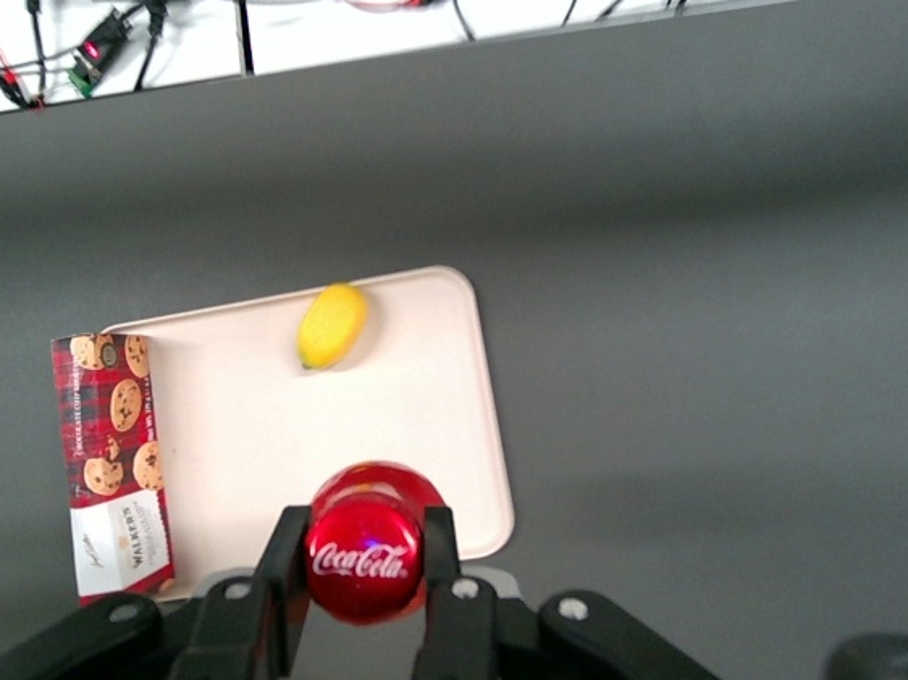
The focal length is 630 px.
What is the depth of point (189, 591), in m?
0.583
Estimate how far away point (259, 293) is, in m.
0.600
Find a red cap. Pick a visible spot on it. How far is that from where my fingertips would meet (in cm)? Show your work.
Where the fingertips would meet: pixel (359, 541), depth ≈ 15.5 cm
Red cap: pixel (364, 540), depth ≈ 12.9 cm
Forward = object depth - fingertip depth = 12.9 - 15.5 = -2.6 cm
Right of the fingertips ≈ 0.3 cm
Down from the fingertips ≈ -0.9 cm
Total distance = sqrt(forward^2 + right^2 + down^2) = sqrt((-2.6)^2 + 0.3^2 + (-0.9)^2) = 2.8 cm
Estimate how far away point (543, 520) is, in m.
0.561
